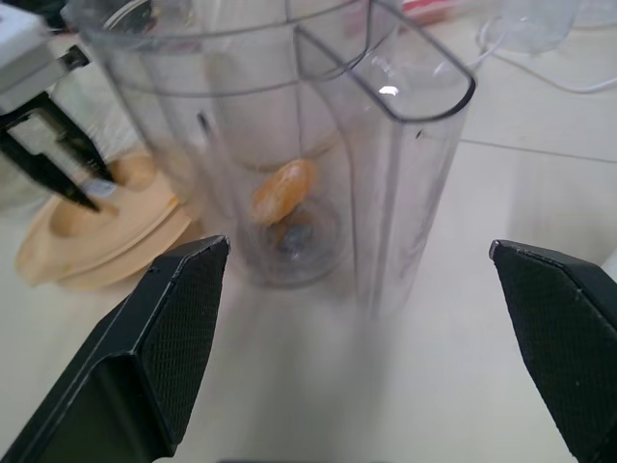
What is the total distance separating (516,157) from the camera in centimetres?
32.5

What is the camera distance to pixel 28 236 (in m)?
0.273

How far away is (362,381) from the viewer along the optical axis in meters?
0.217

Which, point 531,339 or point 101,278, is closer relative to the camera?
point 531,339

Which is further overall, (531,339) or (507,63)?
(507,63)

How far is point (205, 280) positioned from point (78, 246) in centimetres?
22.6

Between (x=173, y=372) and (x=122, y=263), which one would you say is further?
(x=122, y=263)

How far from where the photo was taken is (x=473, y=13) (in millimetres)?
494

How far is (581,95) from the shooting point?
37.3cm

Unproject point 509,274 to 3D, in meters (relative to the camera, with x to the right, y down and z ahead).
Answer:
(0.049, 0.010, 0.092)

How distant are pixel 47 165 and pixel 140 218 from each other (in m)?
0.065

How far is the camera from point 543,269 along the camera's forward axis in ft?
0.257

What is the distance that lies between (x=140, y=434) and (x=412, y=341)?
193 mm

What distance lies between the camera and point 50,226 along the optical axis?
27.3cm

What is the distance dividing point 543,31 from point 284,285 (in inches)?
16.29

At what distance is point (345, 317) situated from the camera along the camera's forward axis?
0.243 meters

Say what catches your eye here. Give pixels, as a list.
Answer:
- orange segment [284,188]

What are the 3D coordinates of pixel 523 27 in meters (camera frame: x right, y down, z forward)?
(0.241, -0.226, 0.419)
